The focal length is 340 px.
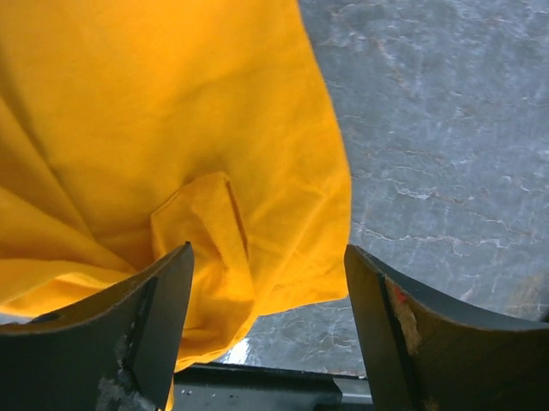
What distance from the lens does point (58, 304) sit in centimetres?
15.3

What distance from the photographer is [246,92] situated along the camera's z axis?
19.3cm

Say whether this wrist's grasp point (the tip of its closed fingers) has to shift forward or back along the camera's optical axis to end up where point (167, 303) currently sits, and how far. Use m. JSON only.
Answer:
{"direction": "back", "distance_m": 0.037}

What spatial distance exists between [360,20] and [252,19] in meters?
0.070

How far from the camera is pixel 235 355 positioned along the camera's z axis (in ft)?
0.856

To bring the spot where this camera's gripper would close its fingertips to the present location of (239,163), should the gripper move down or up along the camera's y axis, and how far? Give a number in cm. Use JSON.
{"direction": "up", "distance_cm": 4.7}

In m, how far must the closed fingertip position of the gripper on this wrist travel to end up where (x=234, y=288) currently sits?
0.057

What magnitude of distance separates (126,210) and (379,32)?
189mm

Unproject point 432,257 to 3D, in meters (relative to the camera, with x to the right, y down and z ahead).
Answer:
(0.144, 0.046, 0.300)

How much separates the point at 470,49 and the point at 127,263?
272 mm

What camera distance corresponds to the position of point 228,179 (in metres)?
0.194

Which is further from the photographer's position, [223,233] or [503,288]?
[503,288]

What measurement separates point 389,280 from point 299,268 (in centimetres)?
14.5

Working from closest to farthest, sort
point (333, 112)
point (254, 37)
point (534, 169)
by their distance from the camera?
point (254, 37), point (333, 112), point (534, 169)

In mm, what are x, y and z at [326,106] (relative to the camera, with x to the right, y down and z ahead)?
(34, -63, 213)

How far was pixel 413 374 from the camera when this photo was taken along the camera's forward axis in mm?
80

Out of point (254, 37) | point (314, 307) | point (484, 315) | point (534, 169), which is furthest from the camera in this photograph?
point (534, 169)

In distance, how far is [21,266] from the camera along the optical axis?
0.135m

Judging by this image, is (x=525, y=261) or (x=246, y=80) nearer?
(x=246, y=80)

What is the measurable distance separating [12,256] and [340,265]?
20.2 cm

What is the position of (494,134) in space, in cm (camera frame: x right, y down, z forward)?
(18.3, -5.9, 27.4)

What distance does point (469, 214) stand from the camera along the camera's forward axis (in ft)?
0.976

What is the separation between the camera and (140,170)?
0.617ft

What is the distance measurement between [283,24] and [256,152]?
0.243 feet

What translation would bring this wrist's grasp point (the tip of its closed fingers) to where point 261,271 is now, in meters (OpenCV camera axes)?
(-0.006, 0.022, 0.072)

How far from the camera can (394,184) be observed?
10.08 inches

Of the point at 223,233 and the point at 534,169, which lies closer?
the point at 223,233
